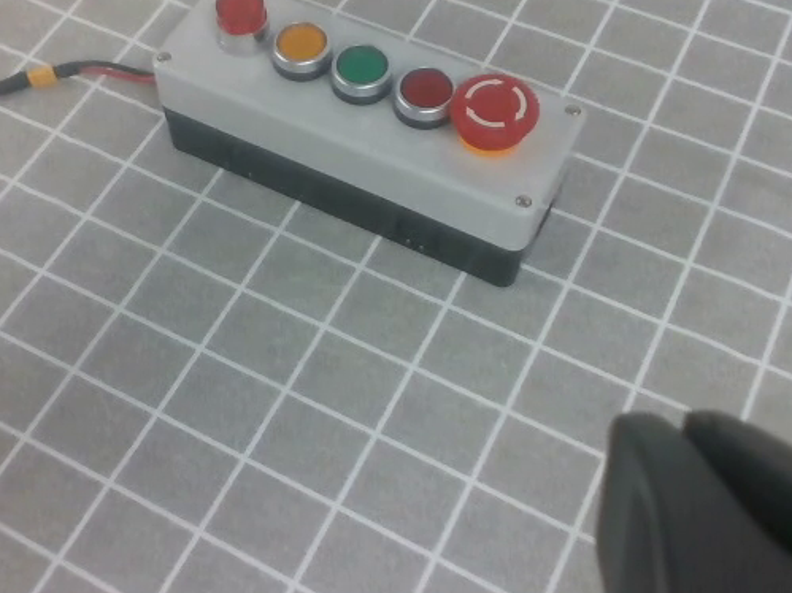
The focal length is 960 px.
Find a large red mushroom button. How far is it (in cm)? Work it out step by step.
Location: (495, 110)
Opposite edges: (451, 114), (538, 114)
Size in the image = 538 − 451 = 87 px
Real size ≈ 3.8 cm
Distance = focal length × real size ÷ size in the image = 960 × 3.8 ÷ 87 = 41.9 cm
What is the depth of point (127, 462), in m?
0.441
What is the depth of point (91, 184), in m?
0.520
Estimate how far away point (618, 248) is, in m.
0.487
